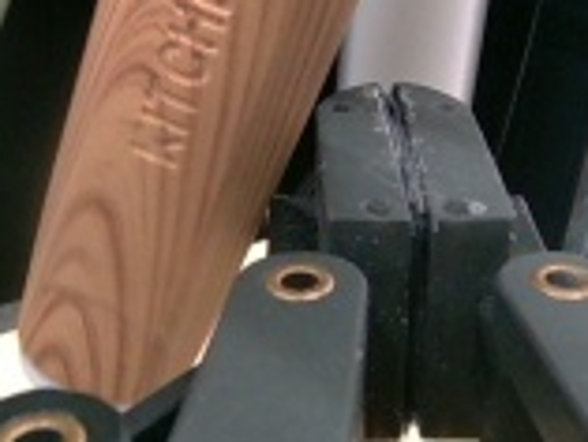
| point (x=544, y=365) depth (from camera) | 6.4cm |
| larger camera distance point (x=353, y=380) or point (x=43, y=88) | Point (x=43, y=88) |
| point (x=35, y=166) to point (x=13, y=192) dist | 5.3cm |
